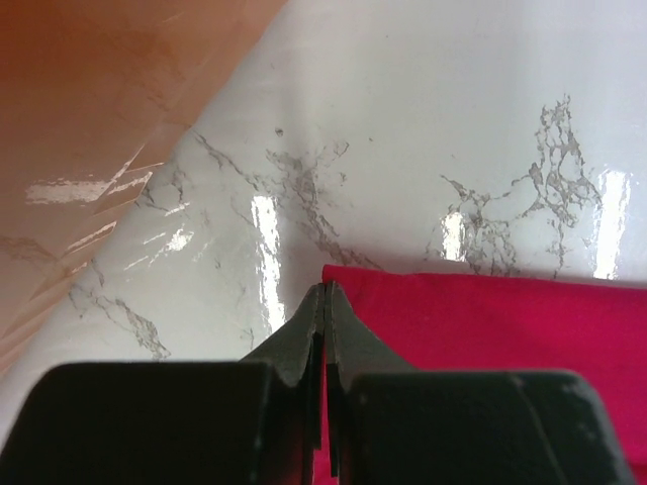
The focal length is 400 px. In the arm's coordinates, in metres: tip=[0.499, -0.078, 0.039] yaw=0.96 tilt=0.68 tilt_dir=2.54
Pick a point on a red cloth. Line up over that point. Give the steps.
Red cloth: pixel (443, 322)
Where the gripper would land: (325, 276)
Error right in the image ≈ 0.051 m
Error up in the image ≈ -0.020 m
Image right, in the arm's axes = (cos(yaw), sin(yaw)) = (cos(0.96), sin(0.96)) = (0.574, 0.819)
Image up, in the arm's axes = (-sin(yaw), cos(yaw)) = (-0.819, 0.574)
Move = error right × image right + error up × image up = 0.051 × (0.574, 0.819) + (-0.020) × (-0.819, 0.574) = (0.046, 0.030) m
New position = tip + move = (0.499, -0.078) + (0.046, 0.030) = (0.545, -0.048) m
Length of the move = √(0.046² + 0.030²) = 0.055 m
Already lined up (within 0.02 m)? 0.055 ≥ 0.02, so no
